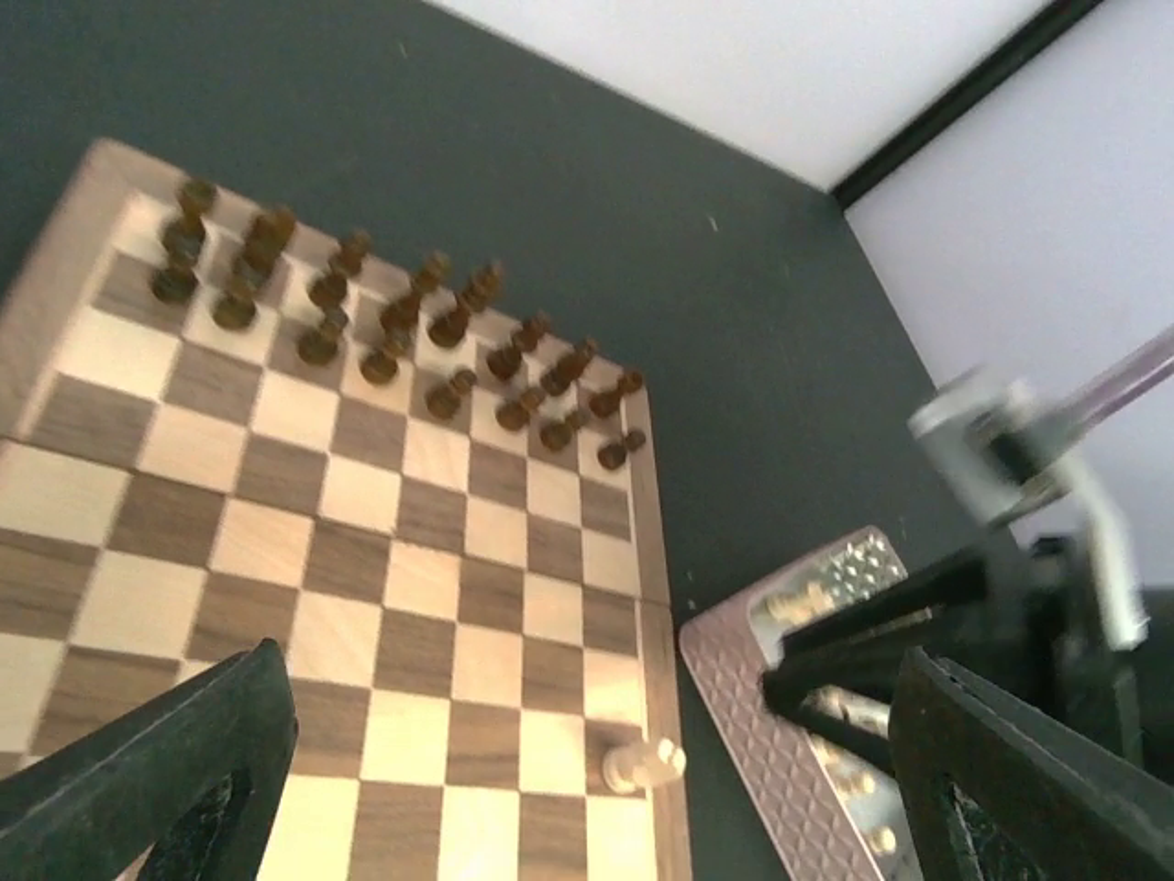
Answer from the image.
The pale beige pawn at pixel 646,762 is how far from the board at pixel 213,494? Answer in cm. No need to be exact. 19
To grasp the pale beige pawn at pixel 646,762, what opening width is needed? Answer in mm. 17
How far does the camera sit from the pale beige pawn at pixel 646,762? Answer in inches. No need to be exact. 11
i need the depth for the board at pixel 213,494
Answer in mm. 248
